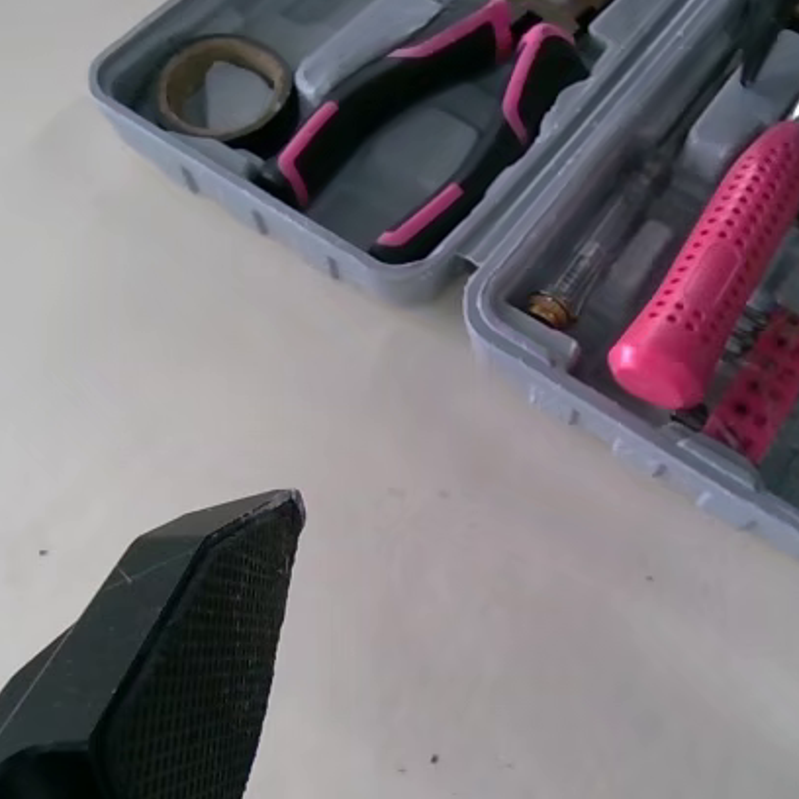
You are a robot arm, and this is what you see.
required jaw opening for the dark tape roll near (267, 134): 4.1 cm
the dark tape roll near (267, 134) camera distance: 22.3 cm
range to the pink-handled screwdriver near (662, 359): 18.6 cm
